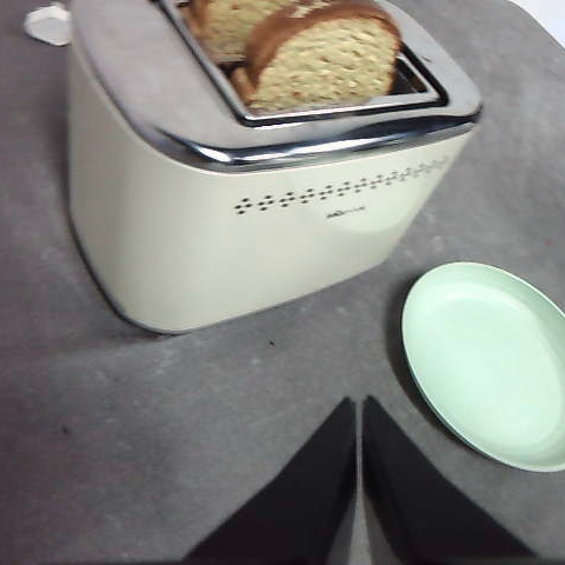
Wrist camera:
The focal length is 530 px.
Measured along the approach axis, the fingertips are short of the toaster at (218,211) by 170mm.
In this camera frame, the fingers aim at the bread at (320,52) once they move up.
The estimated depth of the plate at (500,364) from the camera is 490mm.
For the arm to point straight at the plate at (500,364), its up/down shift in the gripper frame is 171mm down.
